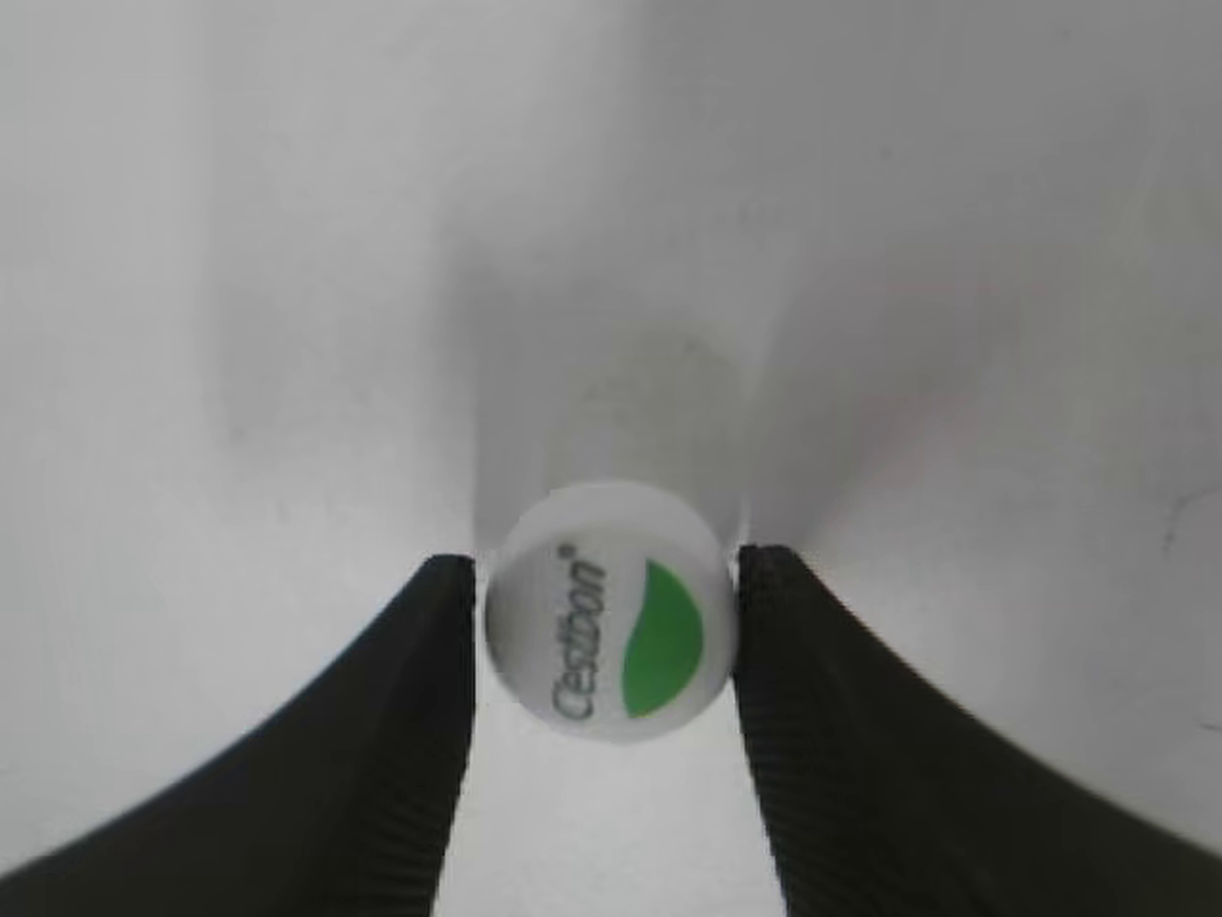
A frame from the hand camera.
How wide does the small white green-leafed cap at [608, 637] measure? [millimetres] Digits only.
30
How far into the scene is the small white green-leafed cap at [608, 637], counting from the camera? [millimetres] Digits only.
109
